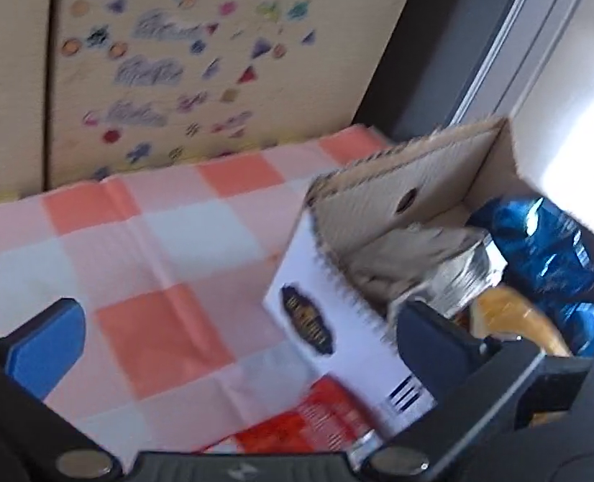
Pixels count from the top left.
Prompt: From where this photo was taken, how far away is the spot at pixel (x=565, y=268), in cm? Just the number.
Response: 27.7

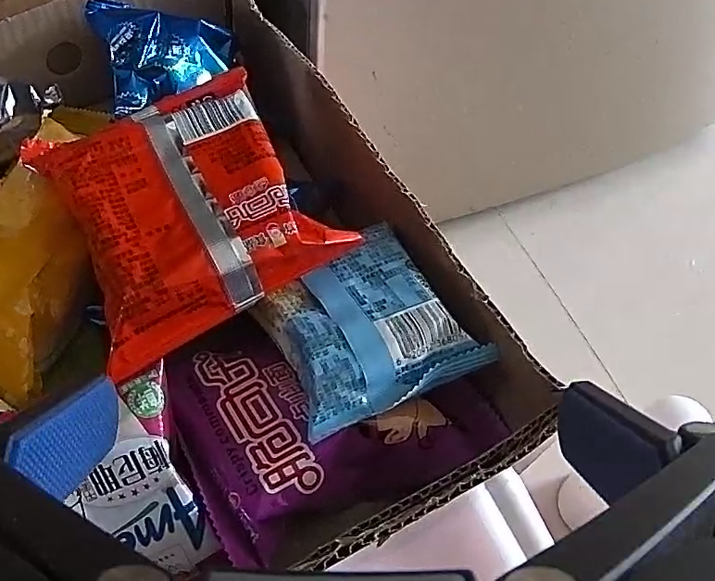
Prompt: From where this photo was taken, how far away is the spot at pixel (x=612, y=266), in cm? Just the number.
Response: 69.3

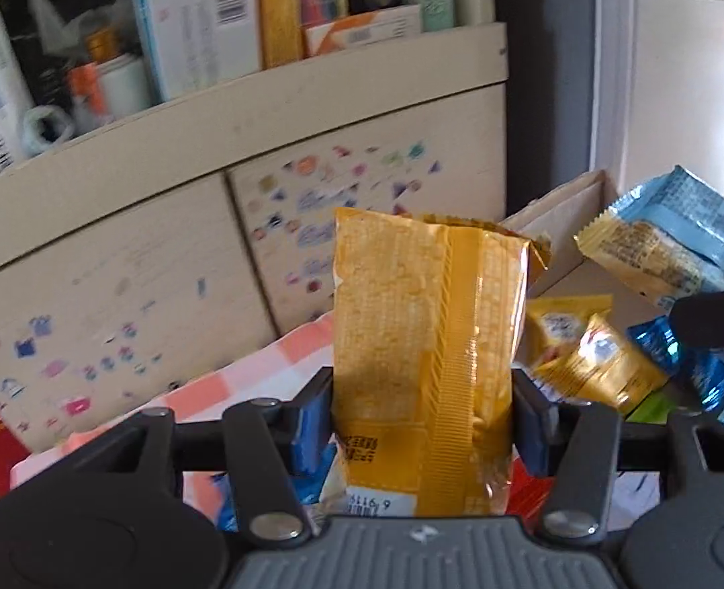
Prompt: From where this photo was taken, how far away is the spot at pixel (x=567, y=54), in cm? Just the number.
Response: 42.5

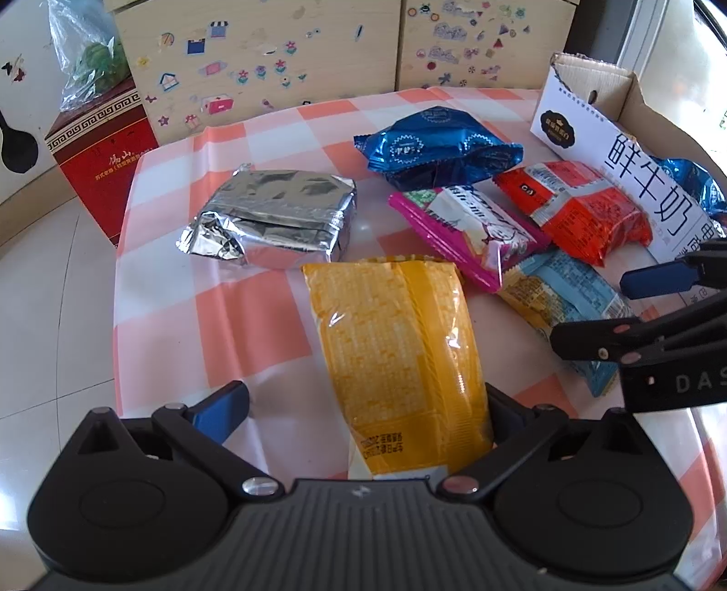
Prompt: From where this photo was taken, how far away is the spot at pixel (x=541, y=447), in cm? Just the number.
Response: 6.8

